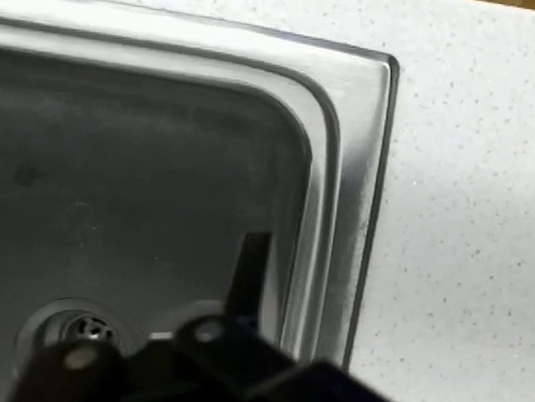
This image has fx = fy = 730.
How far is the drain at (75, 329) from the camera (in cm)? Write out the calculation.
Actual size ≈ 9.3 cm
Opposite edges: (15, 339), (120, 322)
Apparent size = √((120 − 15)² + (339 − 322)²) = 106 px
Distance from the camera = focal length × actual size / apparent size = 730 × 9.3 / 106 = 64.0 cm
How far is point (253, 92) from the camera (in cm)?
48.5
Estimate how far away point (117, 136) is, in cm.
58.7
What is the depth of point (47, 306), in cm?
63.3
